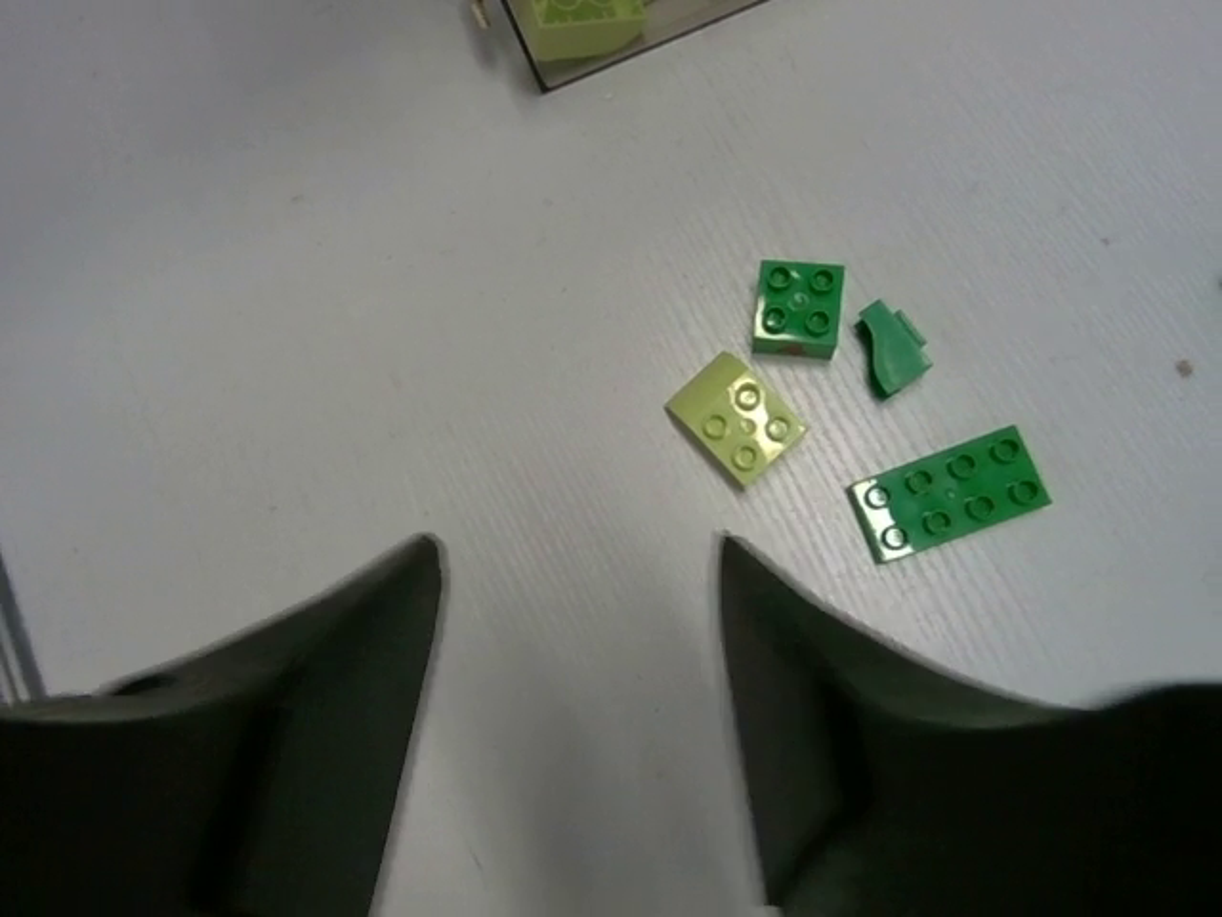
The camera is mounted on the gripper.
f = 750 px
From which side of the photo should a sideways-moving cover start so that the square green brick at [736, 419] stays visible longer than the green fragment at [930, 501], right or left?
Right

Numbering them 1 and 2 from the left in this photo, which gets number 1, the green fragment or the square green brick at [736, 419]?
The square green brick

